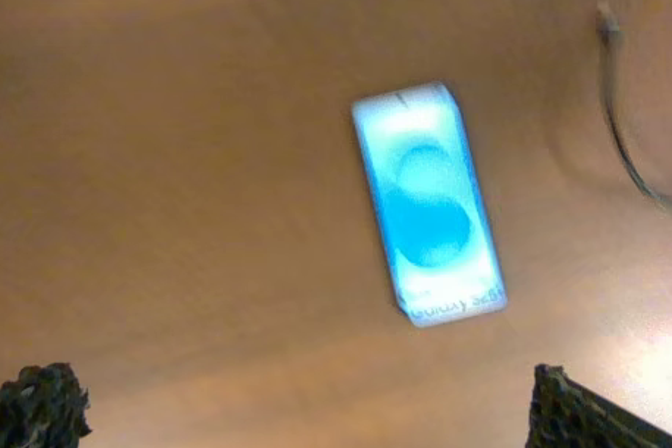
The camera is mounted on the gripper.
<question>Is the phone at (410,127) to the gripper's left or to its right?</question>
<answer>right</answer>
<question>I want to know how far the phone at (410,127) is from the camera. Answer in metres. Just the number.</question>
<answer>0.349</answer>
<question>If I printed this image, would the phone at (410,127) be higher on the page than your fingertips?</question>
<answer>yes</answer>
